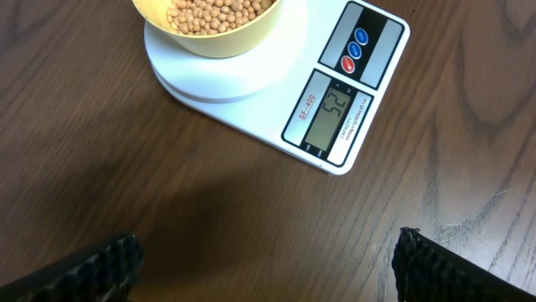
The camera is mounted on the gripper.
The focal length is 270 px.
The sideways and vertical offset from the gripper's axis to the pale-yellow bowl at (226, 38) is 0.028 metres to the left and 0.061 metres up.
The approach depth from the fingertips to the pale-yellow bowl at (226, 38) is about 0.122 metres.
